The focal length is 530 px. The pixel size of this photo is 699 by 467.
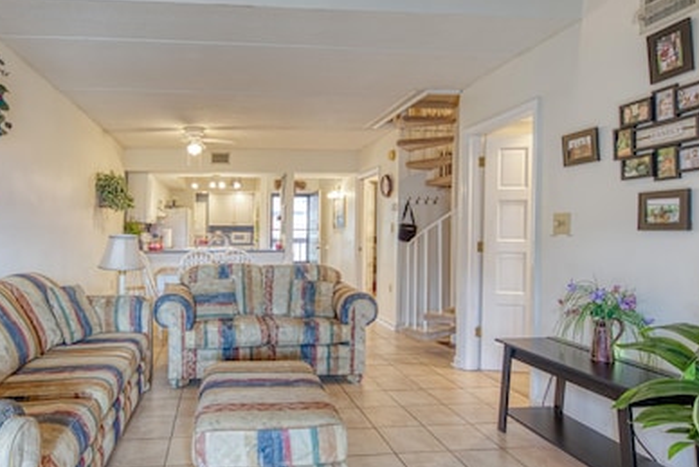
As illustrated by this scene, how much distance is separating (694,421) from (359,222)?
21.9ft

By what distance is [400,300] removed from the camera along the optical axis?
629 cm

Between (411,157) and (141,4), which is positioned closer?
(141,4)

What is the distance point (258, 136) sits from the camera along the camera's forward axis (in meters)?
6.76

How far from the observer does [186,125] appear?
19.9 feet

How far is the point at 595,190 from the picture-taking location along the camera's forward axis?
298 centimetres

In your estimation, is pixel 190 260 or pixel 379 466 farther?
pixel 190 260

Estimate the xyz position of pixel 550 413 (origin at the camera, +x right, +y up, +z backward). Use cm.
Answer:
(117, -106, -304)

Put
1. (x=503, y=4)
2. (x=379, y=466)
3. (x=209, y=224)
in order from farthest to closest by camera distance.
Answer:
(x=209, y=224)
(x=503, y=4)
(x=379, y=466)

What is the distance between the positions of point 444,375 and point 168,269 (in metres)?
3.95

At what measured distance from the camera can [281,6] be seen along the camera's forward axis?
9.58ft

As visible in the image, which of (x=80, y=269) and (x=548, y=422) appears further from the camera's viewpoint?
(x=80, y=269)

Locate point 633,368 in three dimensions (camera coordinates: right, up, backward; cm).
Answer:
(134, -64, -247)

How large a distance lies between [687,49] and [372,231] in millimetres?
5478

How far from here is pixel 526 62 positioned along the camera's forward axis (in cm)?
369

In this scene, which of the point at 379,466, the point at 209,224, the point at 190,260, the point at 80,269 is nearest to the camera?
the point at 379,466

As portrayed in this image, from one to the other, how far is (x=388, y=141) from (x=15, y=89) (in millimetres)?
4079

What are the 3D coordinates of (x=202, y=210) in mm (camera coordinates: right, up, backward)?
(-3245, 498, -11715)

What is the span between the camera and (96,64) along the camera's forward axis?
152 inches

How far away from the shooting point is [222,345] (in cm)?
390

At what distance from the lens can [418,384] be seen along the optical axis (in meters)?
4.06

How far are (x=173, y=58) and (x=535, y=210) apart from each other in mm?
2700

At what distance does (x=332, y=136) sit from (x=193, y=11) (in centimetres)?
386
